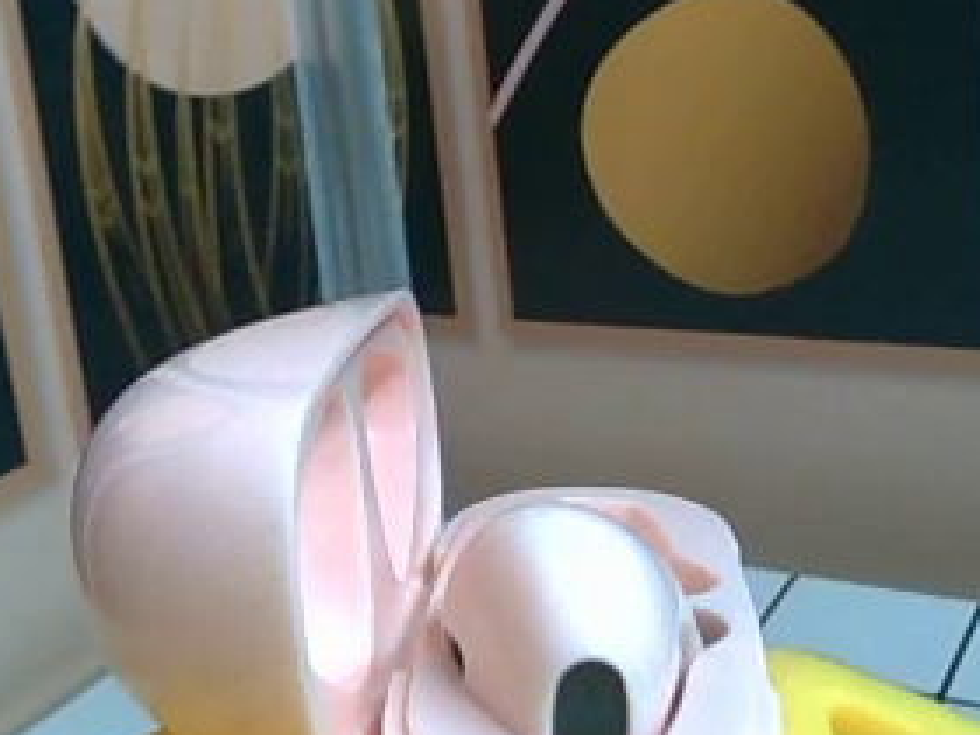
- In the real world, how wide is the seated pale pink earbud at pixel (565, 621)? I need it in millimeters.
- 13 mm wide.
